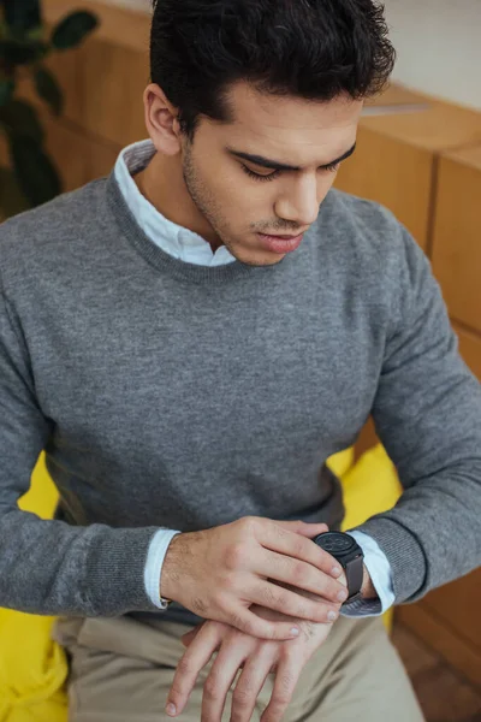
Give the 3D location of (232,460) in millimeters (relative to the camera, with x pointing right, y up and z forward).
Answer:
(-11, -144, 1374)

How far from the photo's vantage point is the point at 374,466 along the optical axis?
1922mm

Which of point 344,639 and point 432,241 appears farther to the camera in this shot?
point 432,241

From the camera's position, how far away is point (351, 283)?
1403 mm

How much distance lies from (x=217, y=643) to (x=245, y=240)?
20.1 inches

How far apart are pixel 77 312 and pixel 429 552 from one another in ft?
1.90

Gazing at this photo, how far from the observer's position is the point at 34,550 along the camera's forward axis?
4.05ft

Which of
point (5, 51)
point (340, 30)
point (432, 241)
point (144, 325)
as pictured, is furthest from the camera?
point (5, 51)

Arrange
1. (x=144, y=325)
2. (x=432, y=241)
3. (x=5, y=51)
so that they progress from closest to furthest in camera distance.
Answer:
(x=144, y=325) < (x=432, y=241) < (x=5, y=51)

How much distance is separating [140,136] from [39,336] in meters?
1.72

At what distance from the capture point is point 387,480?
1.89 meters

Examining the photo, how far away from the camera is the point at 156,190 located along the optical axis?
4.51ft

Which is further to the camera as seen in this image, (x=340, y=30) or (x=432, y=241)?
(x=432, y=241)

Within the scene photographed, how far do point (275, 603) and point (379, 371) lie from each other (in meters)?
0.44

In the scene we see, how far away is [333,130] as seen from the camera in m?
1.17

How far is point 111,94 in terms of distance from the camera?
3.00 meters

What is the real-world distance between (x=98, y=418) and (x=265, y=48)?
1.79 feet

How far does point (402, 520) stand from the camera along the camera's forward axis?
1.28 metres

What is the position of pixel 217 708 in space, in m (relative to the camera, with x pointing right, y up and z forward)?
(-0.03, -0.41, 1.13)

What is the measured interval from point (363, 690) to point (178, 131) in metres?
0.84

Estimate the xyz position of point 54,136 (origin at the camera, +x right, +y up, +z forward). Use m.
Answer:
(-0.69, 0.83, 3.50)

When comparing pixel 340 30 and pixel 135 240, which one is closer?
pixel 340 30

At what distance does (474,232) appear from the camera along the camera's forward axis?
1922 mm
